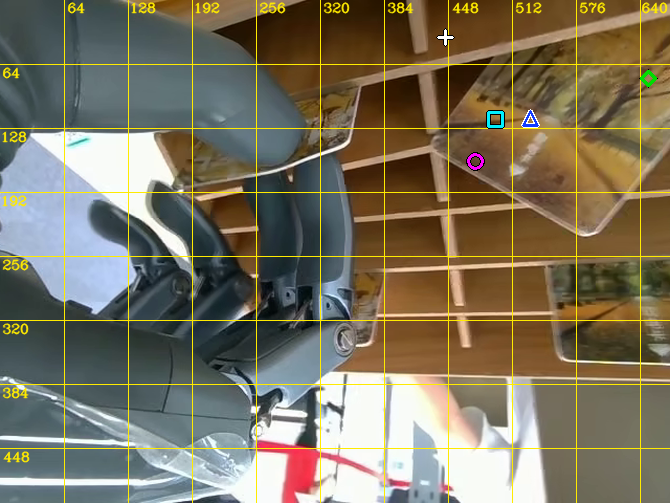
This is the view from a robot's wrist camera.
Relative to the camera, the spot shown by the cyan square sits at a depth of 13.9 cm.
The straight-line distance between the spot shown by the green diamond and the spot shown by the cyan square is 3.8 cm.
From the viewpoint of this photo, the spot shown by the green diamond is 12.6 cm away.
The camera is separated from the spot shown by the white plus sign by 13.5 cm.
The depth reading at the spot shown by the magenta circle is 13.8 cm.
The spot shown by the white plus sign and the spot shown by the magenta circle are 3.7 cm apart.
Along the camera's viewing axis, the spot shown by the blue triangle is 13.5 cm out.
